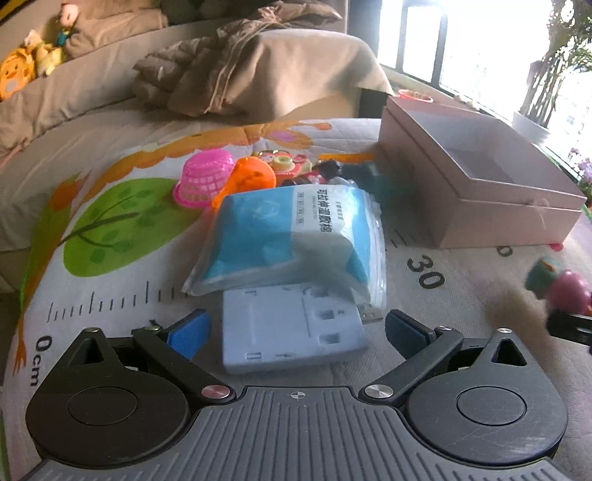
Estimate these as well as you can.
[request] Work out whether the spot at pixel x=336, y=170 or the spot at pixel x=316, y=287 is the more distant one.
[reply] spot at pixel x=336, y=170
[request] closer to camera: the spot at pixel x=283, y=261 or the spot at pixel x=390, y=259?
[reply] spot at pixel x=283, y=261
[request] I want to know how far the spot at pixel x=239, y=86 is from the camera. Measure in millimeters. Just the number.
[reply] 515
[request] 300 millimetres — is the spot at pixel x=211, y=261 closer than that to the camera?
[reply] Yes.
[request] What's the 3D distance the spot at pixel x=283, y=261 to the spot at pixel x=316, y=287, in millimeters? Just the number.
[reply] 25
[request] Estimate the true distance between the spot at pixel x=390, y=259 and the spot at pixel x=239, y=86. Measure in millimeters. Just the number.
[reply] 506
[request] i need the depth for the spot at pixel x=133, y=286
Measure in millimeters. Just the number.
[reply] 178
